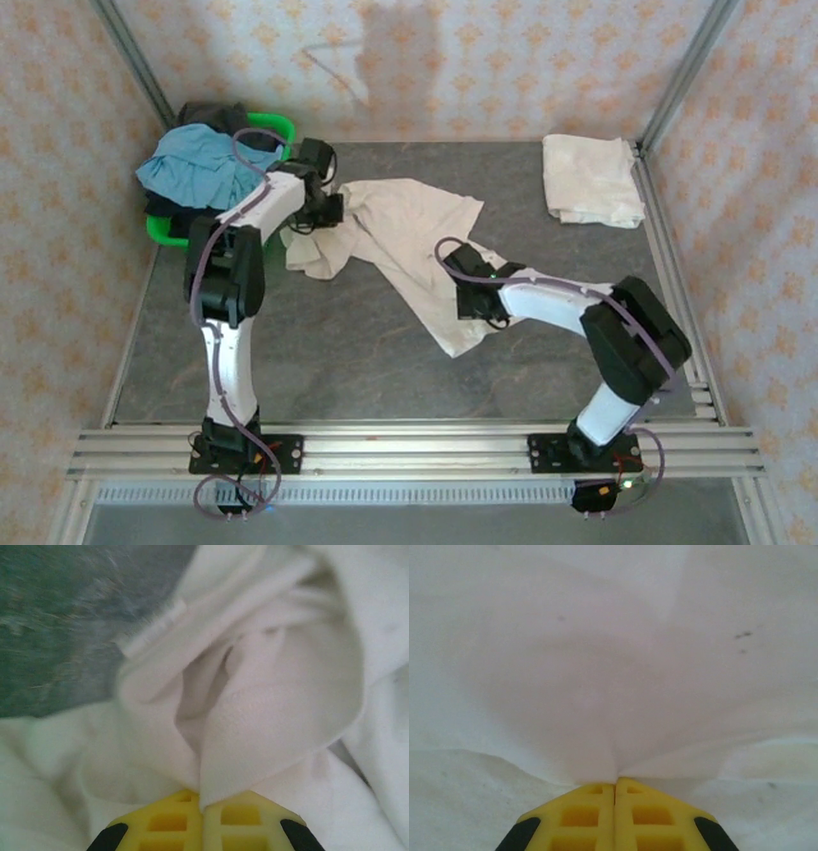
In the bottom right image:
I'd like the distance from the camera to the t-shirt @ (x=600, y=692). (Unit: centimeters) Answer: 10.3 cm
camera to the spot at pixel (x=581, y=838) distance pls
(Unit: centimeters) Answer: 5.8 cm
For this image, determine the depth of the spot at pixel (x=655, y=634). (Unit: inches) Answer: 4.1 in
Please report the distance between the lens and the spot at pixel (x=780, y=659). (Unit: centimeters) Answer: 10.7 cm
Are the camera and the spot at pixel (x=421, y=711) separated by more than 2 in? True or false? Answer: true
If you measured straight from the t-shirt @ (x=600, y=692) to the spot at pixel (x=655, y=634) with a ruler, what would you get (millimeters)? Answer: 33 mm
